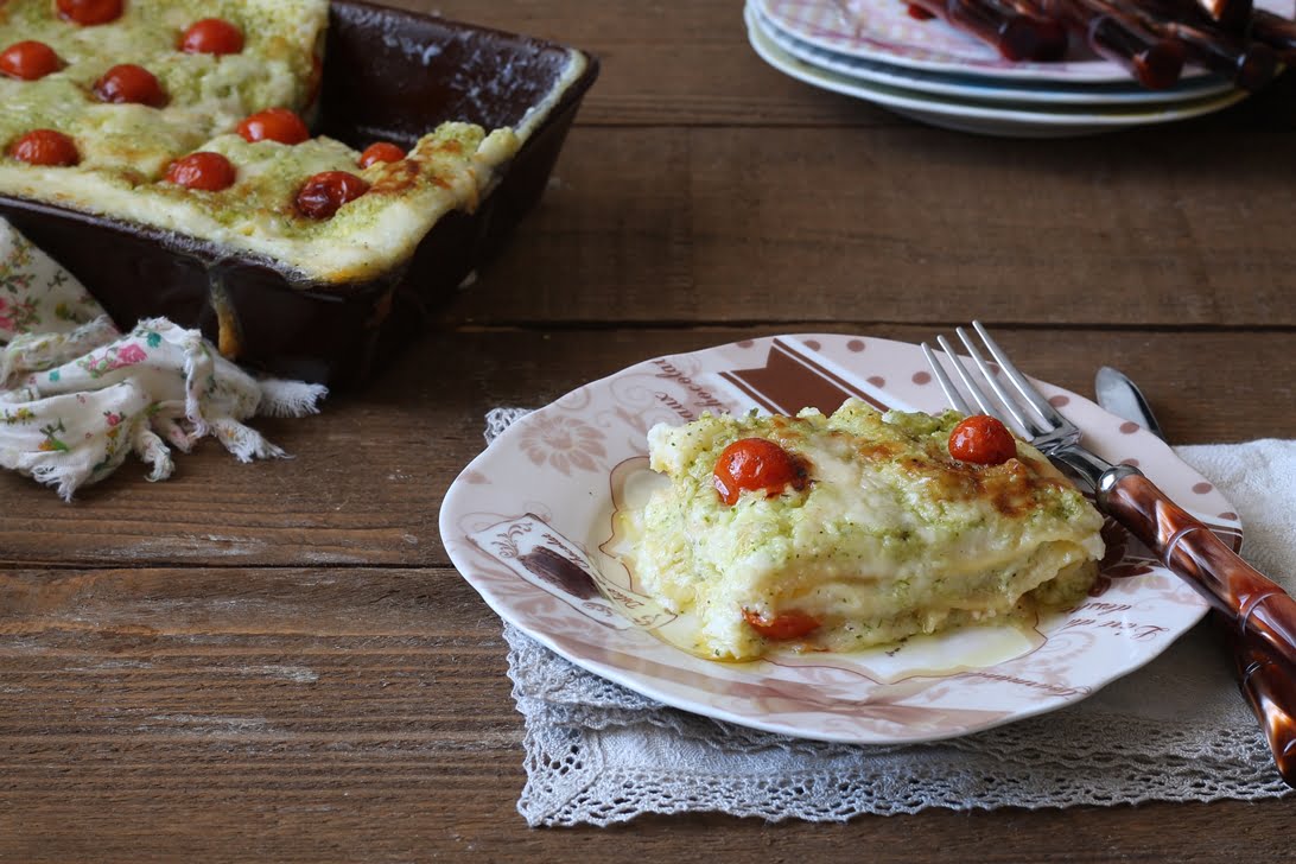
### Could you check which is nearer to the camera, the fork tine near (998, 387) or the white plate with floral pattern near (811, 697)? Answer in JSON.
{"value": "white plate with floral pattern"}

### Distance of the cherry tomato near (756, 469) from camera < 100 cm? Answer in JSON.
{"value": true}

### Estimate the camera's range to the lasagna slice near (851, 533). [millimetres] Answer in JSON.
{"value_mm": 527}

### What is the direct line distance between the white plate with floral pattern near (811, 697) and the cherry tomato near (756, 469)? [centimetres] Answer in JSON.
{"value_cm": 6.2}

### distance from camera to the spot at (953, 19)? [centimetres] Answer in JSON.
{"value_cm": 80.2}

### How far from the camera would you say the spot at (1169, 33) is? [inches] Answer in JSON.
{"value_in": 30.2}

